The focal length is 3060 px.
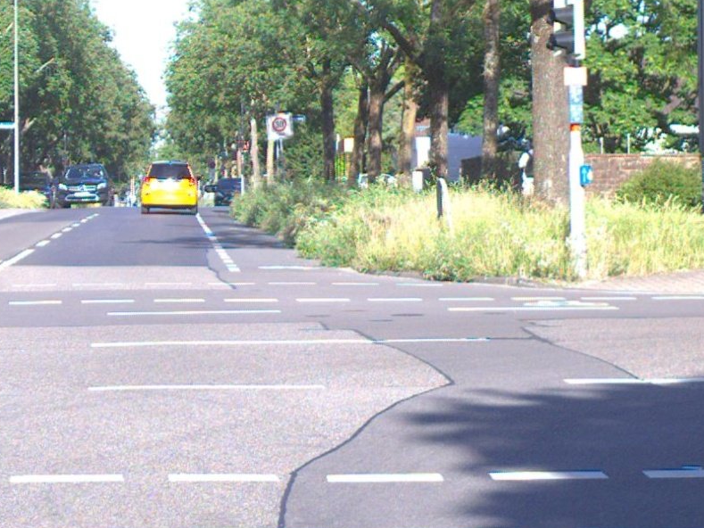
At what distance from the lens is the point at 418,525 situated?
12036 millimetres

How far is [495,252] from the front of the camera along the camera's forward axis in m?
33.8

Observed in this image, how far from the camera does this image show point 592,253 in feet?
108

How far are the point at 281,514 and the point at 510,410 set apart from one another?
461 centimetres

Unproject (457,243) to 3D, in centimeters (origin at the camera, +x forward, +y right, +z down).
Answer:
(3536, 121, -24)

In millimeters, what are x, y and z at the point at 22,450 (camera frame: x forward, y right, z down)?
(14733, -1587, 895)

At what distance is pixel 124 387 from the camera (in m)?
18.9

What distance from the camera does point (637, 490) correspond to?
13.1 metres

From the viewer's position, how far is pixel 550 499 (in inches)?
508

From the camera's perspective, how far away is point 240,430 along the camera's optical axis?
15699mm

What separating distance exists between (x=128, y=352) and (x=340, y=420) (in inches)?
219

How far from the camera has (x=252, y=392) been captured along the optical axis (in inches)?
725

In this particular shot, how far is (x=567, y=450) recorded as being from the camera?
1467 centimetres

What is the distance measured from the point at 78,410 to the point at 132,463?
295 centimetres

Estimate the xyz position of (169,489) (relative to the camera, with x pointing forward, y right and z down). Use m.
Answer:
(13.08, -0.78, 0.95)
